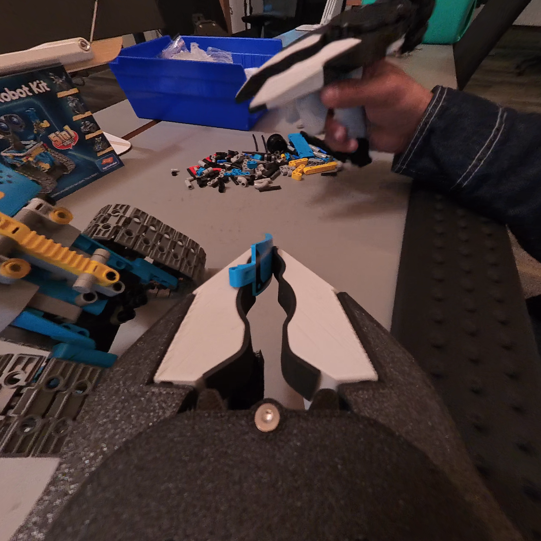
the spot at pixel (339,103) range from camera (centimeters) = 20.5
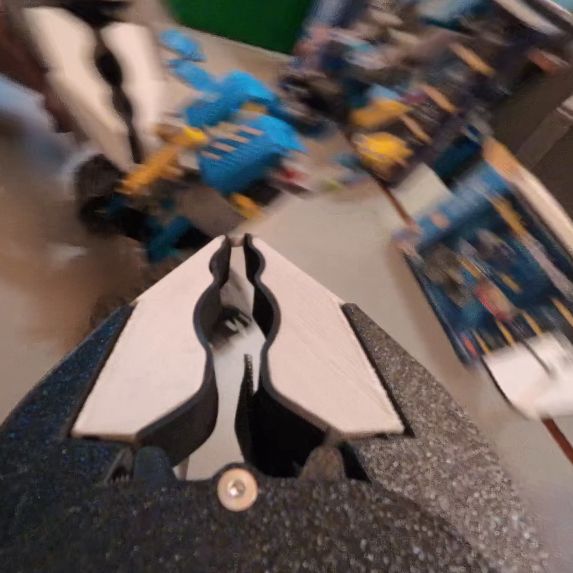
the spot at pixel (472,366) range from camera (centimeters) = 40.0
